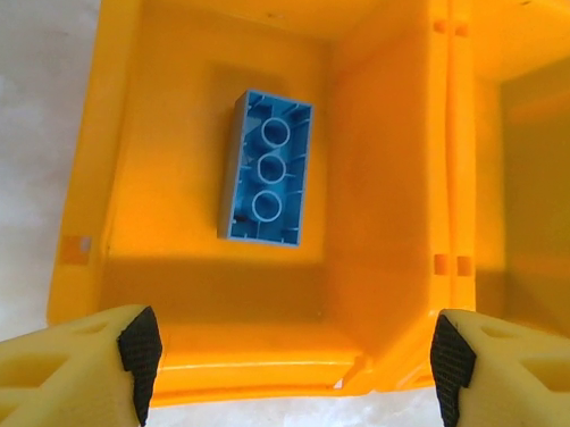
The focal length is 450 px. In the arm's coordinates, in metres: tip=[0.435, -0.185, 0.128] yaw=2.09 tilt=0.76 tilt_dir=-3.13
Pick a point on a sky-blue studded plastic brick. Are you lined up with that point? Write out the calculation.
Sky-blue studded plastic brick: at (265, 182)
Where the gripper would land if lowered straight down: (186, 288)
Error right in the picture: about 0.026 m
Error up in the picture: about 0.045 m
Picture right, in the arm's axes = (cos(yaw), sin(yaw)) = (cos(2.09), sin(2.09)) = (-0.496, 0.868)
Picture up, in the arm's axes = (-sin(yaw), cos(yaw)) = (-0.868, -0.496)
Move = error right * picture right + error up * picture up = 0.026 * (-0.496, 0.868) + 0.045 * (-0.868, -0.496) = (-0.052, 0.000) m
Goal = tip + move = (0.435, -0.185) + (-0.052, 0.000) = (0.383, -0.185) m
Length of the move = sqrt((-0.052)^2 + 0.000^2) = 0.052 m
Lined up (within 0.02 m)? 0.052 >= 0.02, so no
